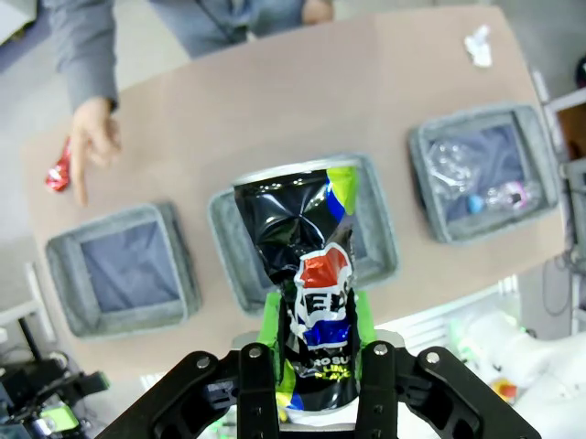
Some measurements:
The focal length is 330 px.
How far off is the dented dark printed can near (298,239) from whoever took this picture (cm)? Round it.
11

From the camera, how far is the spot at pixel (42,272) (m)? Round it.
1.57

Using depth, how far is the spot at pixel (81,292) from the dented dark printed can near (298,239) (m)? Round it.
0.70

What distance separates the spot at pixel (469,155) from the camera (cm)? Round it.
58

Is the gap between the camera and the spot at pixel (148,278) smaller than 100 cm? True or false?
True.

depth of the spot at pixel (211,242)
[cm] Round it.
62

